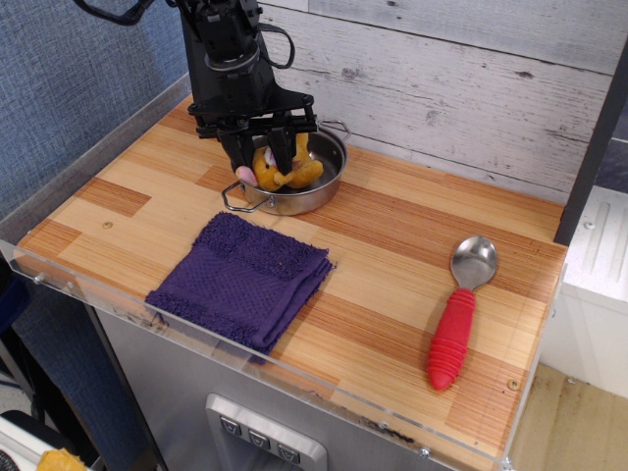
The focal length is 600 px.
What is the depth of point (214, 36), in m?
0.411
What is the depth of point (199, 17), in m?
0.403
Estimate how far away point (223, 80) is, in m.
0.438
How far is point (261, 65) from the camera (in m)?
0.452
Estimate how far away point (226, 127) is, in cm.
47.4
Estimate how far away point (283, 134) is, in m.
0.464
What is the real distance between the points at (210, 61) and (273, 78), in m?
0.066
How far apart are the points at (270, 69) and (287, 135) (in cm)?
5.6
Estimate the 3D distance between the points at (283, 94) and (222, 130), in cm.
5.6
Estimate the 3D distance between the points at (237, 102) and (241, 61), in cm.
3.8
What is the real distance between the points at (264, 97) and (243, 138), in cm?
5.3
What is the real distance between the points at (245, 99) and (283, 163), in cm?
6.5
